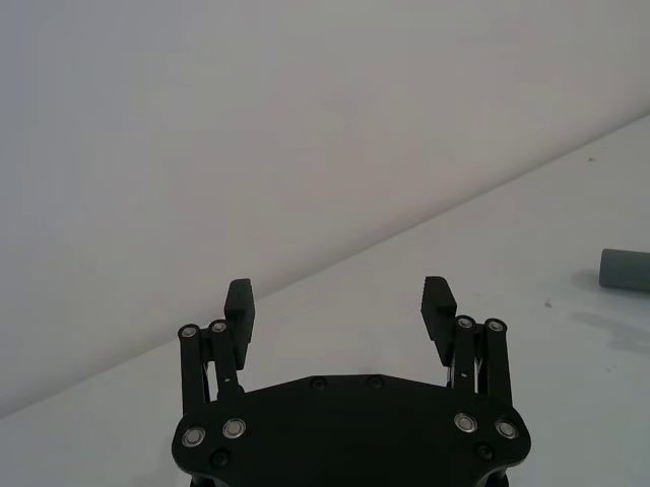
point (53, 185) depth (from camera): 28cm
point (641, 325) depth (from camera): 30cm
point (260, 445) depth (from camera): 9cm
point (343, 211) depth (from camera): 43cm
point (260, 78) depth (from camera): 33cm
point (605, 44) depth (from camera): 54cm
